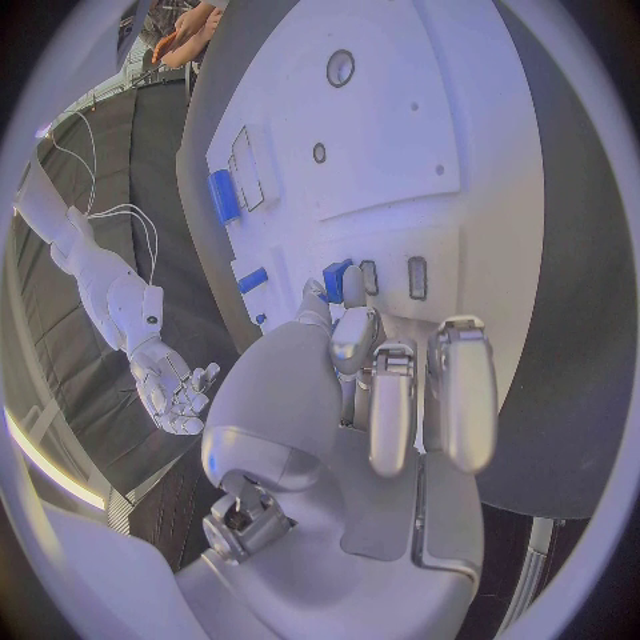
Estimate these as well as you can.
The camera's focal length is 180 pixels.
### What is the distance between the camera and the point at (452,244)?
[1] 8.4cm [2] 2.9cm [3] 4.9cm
1

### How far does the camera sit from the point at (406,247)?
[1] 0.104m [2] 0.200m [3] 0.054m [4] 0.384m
1

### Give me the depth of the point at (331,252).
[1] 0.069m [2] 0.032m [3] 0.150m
3

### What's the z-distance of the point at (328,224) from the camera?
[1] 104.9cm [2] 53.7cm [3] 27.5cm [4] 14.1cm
4

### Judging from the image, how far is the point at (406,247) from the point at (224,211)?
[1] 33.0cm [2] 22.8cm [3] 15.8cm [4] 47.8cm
2

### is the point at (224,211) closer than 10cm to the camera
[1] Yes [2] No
2

